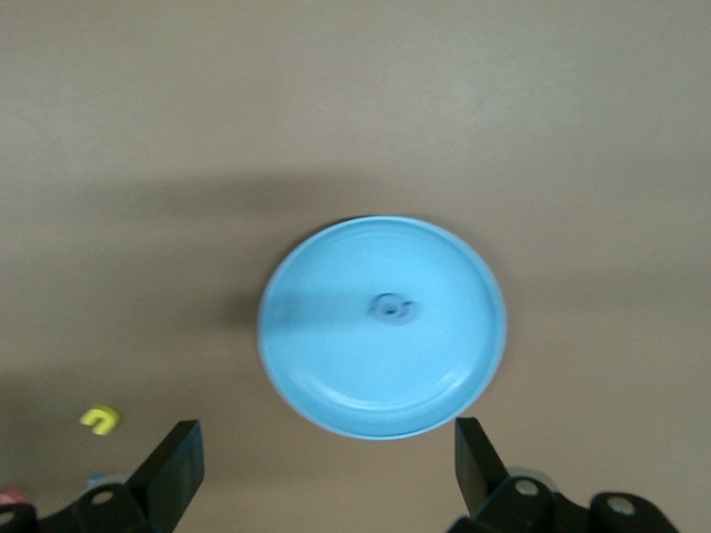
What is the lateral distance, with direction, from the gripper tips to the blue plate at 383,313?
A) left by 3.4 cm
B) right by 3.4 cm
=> B
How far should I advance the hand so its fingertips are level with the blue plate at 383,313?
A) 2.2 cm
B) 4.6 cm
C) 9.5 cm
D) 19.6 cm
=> D
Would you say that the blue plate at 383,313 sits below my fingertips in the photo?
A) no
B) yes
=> A
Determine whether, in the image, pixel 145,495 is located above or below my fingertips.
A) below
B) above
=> A
